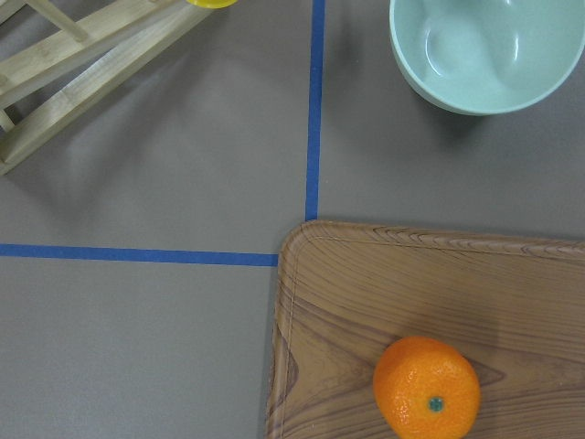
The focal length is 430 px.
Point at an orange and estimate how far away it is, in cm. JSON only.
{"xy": [427, 395], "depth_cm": 27.9}
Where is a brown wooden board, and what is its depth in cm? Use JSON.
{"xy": [362, 287], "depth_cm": 32.5}
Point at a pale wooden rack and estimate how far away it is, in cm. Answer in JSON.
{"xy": [131, 31], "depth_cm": 29.1}
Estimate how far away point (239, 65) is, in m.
0.342
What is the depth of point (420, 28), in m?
0.330
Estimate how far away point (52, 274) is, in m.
0.341
